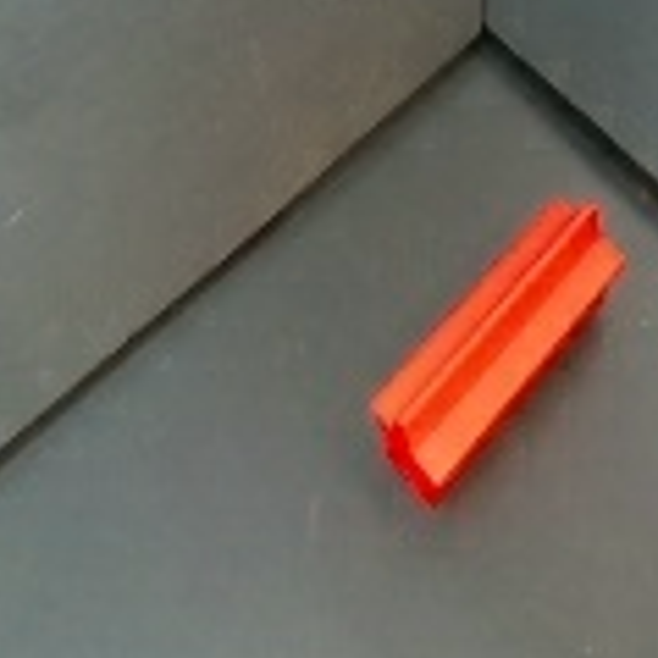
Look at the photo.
Using depth, how far is point (329, 240) from point (622, 24) (inches)? No need to be exact. Format: JSON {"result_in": 6}
What depth would a depth sensor at the camera report for point (511, 80) (inches)? No need to be exact. Format: JSON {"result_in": 15}
Now find how far point (174, 511) is from point (511, 80). Measure in inches. No need to be exact. Format: JSON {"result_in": 8}
What is the depth value of point (163, 152) (inches)? No need to be exact. Format: JSON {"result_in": 14}
Checking: how far is point (163, 152) from point (638, 340) (inches)? No need to be exact. Format: JSON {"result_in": 8}
